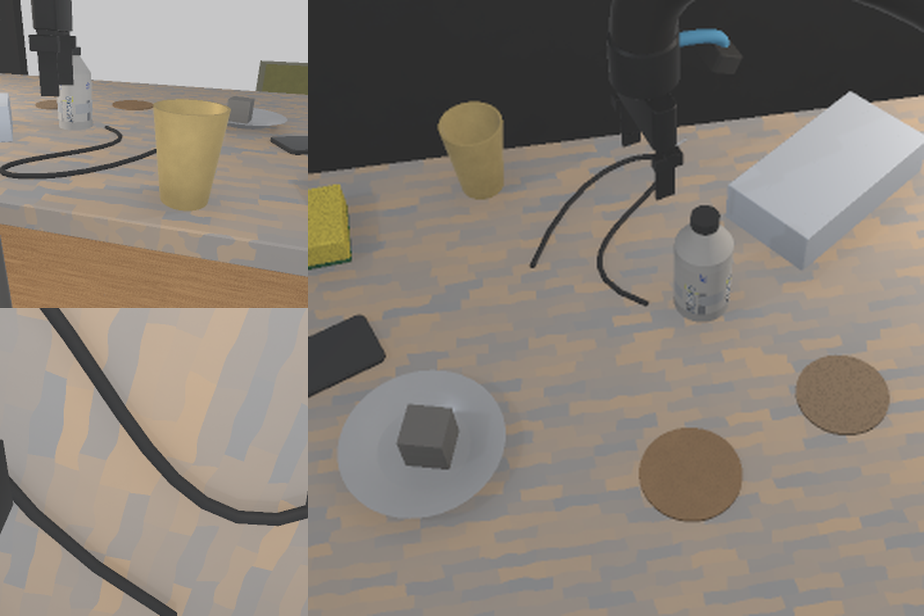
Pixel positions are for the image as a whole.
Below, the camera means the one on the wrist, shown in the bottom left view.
Input: Distance from the point at (125, 402) to the point at (140, 331), in centimetres?
Output: about 3.5 centimetres
Input: How much farther off is the point at (67, 557) than the point at (140, 331), in centimetres?
Output: about 6.6 centimetres
Input: is the point at (249, 408) closer than 60 centimetres to the camera
Reply YES or NO.
Output: YES
Input: Compute the depth of the point at (221, 336) in camera coordinates. Report lengths in centimetres.
Output: about 21.2 centimetres
Input: I'd like the distance from the camera to the point at (261, 577). Report lengths in centimetres.
Output: about 28.4 centimetres
